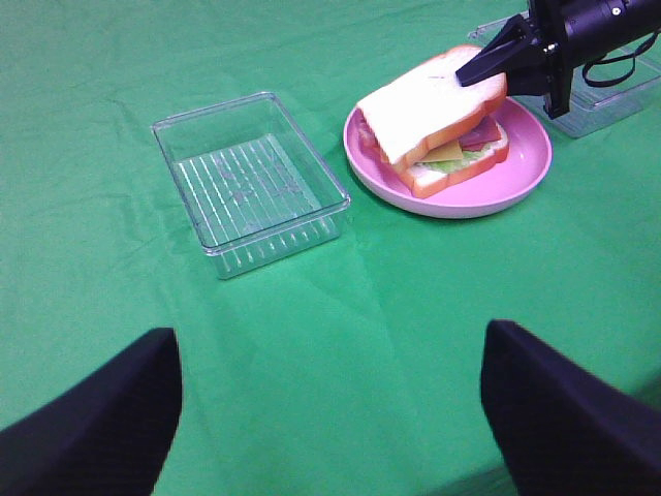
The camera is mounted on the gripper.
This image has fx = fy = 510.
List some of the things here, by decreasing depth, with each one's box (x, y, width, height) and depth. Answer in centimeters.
clear plastic container: [469, 18, 192, 119], 54.8 cm
clear plastic container: [152, 92, 198, 187], 51.7 cm
pink plate: [344, 98, 208, 120], 51.7 cm

